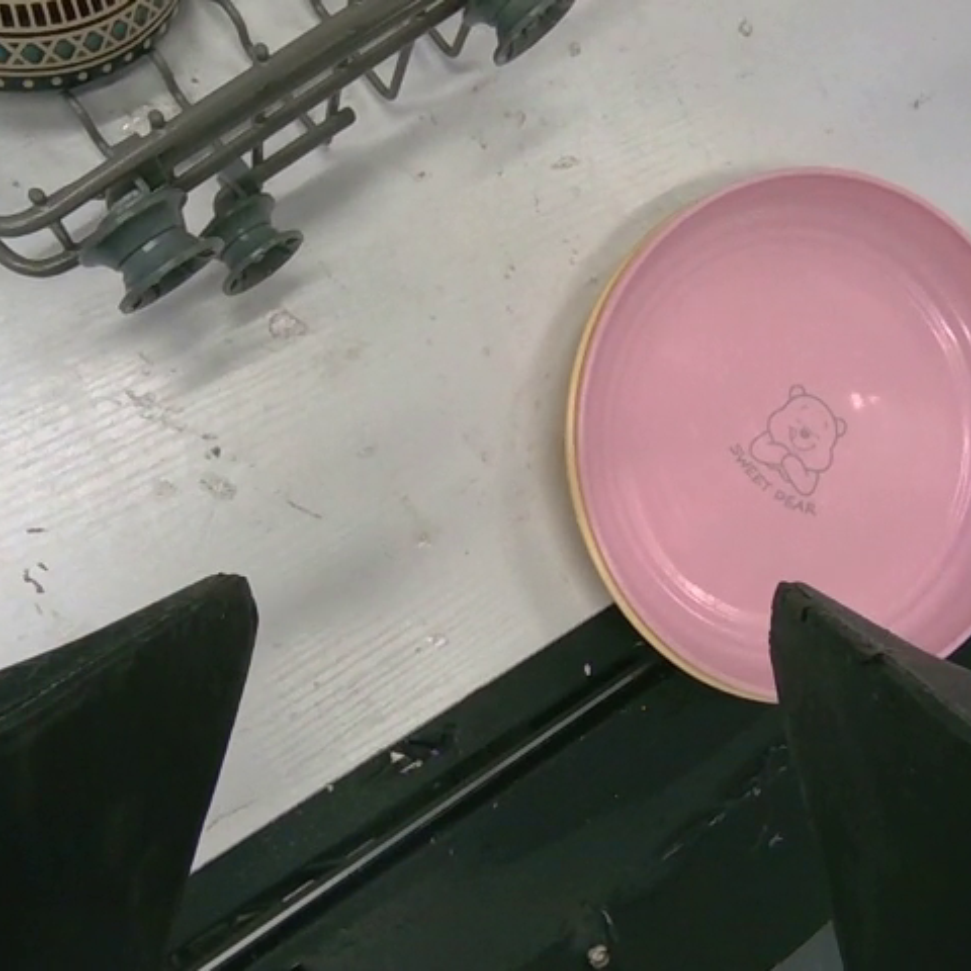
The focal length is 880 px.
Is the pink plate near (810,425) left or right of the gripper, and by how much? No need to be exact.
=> 4 in to the right
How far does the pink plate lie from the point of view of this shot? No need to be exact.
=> 14 in
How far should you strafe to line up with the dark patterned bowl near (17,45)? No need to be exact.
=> 5 in to the left
